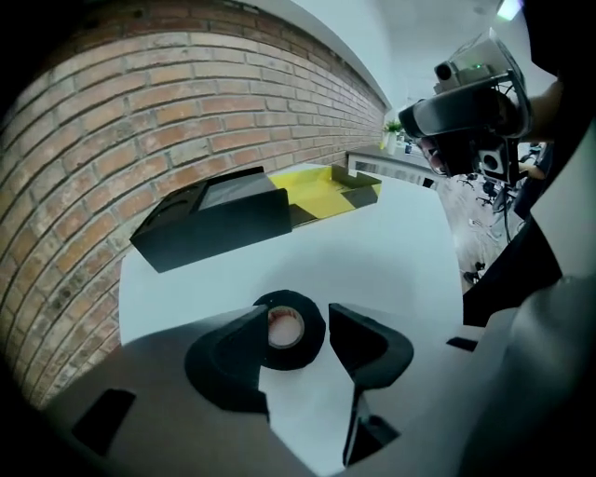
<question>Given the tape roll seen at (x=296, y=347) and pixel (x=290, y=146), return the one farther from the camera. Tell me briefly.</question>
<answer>It would be pixel (x=290, y=146).</answer>
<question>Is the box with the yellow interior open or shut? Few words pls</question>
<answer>open, no lid over the yellow part</answer>
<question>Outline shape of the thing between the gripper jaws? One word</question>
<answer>round</answer>
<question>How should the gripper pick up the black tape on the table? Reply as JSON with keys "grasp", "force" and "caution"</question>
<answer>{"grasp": "close both jaws on opposite outer sides of the roll", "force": "gentle to moderate", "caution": "don't press the jaws down into the tabletop"}</answer>
